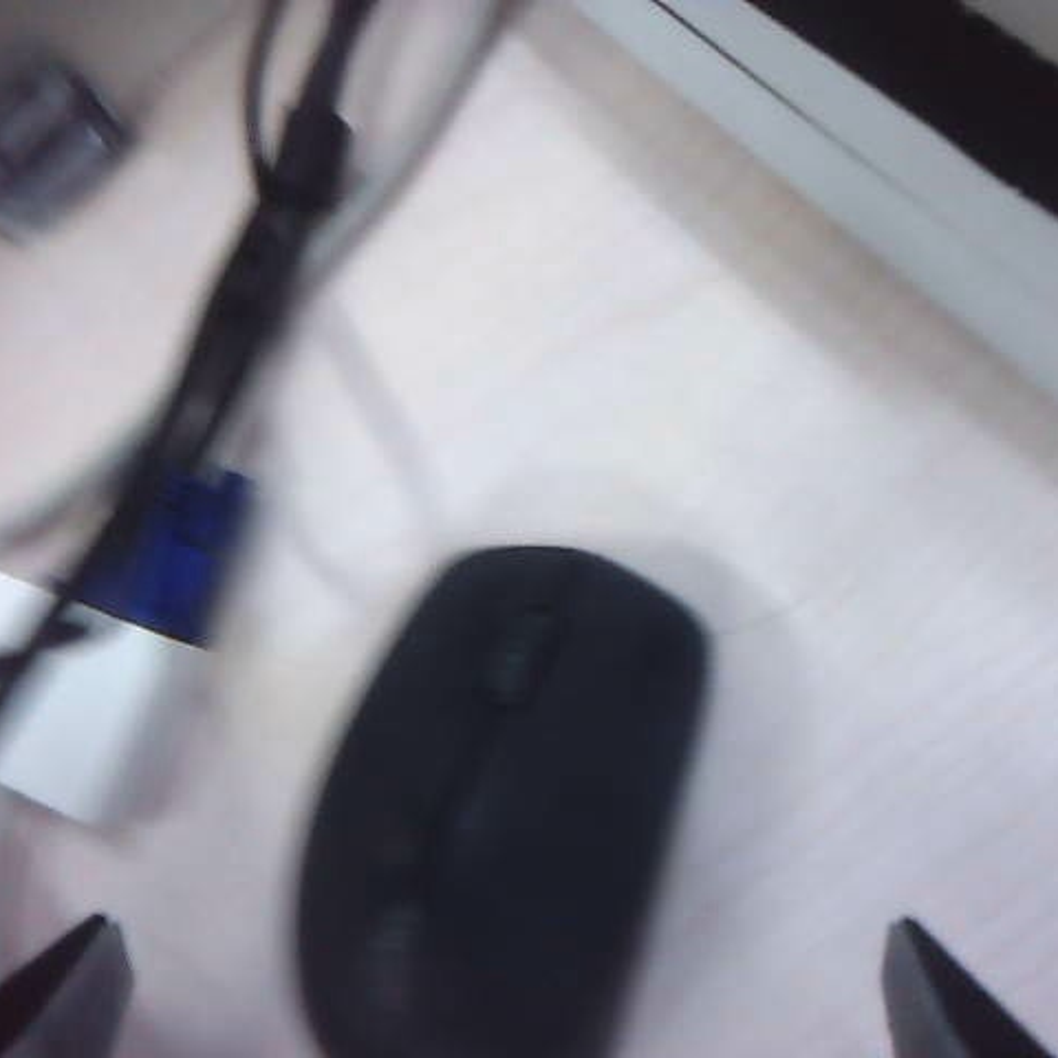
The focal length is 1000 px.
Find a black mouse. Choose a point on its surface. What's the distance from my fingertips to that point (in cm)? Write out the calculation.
Where the fingertips would meet: at (498, 932), depth ≈ 9.5 cm
Black mouse: at (486, 843), depth ≈ 15.4 cm
Ahead = object depth − fingertip depth = 15.4 − 9.5 = 5.9 cm
Right of the fingertips ≈ -0.8 cm
Down from the fingertips ≈ 1.0 cm
Distance = √(ahead² + right² + down²) = √(5.9² + (-0.8)² + 1.0²) = 6.0 cm
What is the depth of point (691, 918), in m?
0.17
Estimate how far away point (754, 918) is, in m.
0.17
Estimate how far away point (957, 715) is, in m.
0.17
